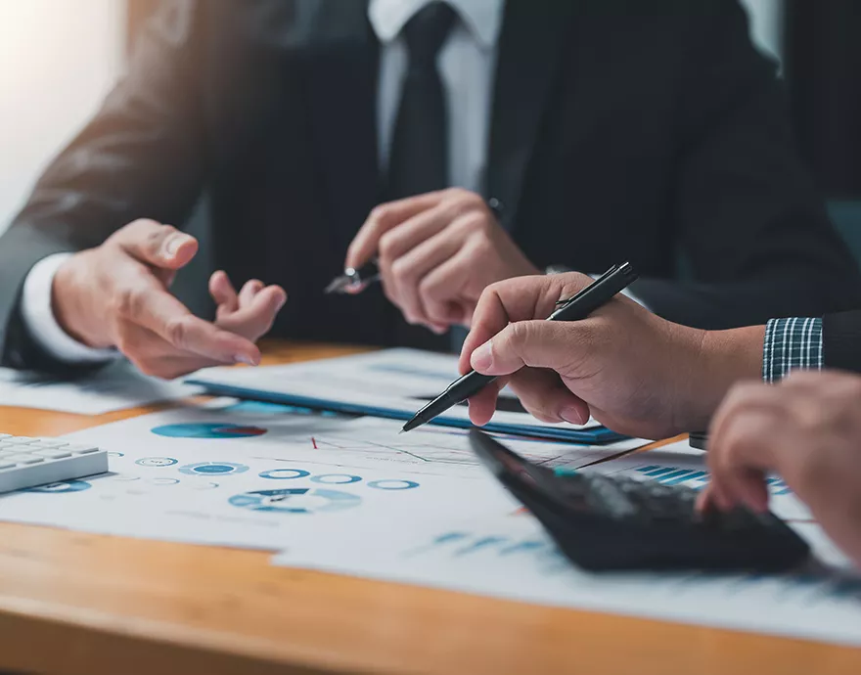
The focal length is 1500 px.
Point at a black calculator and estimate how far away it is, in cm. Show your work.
Position in the image: (640, 520)
Opposite edges: (473, 447), (801, 562)
Span in pixels = √((801 - 473)² + (562 - 447)²) = 348 px
True span ≈ 14.2 cm
Depth = focal length · true span / span in pixels = 1500 · 14.2 / 348 = 61.2 cm
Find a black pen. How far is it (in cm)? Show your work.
Position in the image: (561, 313)
Opposite edges: (402, 432), (633, 268)
Span in pixels = √((633 - 402)² + (432 - 268)²) = 283 px
True span ≈ 15.2 cm
Depth = focal length · true span / span in pixels = 1500 · 15.2 / 283 = 80.6 cm
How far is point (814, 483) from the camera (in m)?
0.592
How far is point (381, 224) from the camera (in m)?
1.077
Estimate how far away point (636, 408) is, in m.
0.822
